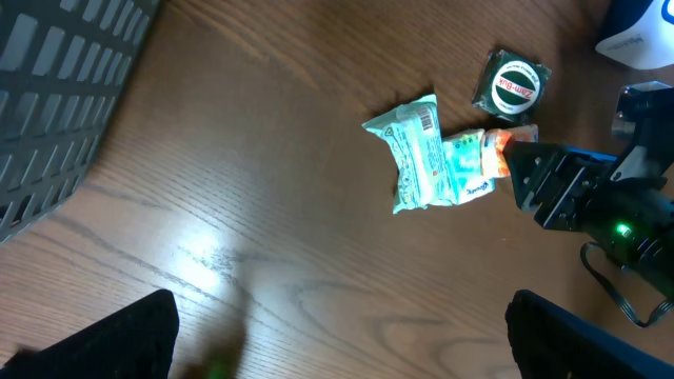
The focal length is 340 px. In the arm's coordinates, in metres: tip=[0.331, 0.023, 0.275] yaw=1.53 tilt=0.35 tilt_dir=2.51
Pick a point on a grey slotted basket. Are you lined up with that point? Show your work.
Grey slotted basket: at (71, 40)
Spot straight below the gripper: (286, 177)
Offset right in the image ≈ -0.131 m
Offset up in the image ≈ 0.101 m
Image right, in the arm's axes = (cos(yaw), sin(yaw)) = (cos(1.53), sin(1.53)) = (0.041, 0.999)
Image up, in the arm's axes = (-sin(yaw), cos(yaw)) = (-0.999, 0.041)
Move = offset right × image right + offset up × image up = -0.131 × (0.041, 0.999) + 0.101 × (-0.999, 0.041) = (-0.106, -0.127) m
Target = tip + move = (0.331, 0.023) + (-0.106, -0.127) = (0.225, -0.104) m
Length of the move = √((-0.106)² + (-0.127)²) = 0.165 m
Lined up (within 0.02 m)? 0.165 ≥ 0.02, so no
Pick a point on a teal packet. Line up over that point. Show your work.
Teal packet: at (405, 126)
Spot straight below the gripper: (286, 177)
Offset right in the image ≈ 0.118 m
Offset up in the image ≈ 0.055 m
Image right, in the arm's axes = (cos(yaw), sin(yaw)) = (cos(1.53), sin(1.53)) = (0.041, 0.999)
Image up, in the arm's axes = (-sin(yaw), cos(yaw)) = (-0.999, 0.041)
Move = offset right × image right + offset up × image up = 0.118 × (0.041, 0.999) + 0.055 × (-0.999, 0.041) = (-0.050, 0.120) m
Target = tip + move = (0.331, 0.023) + (-0.050, 0.120) = (0.281, 0.143) m
Length of the move = √((-0.050)² + 0.120²) = 0.130 m
Already lined up (within 0.02 m)? 0.130 ≥ 0.02, so no
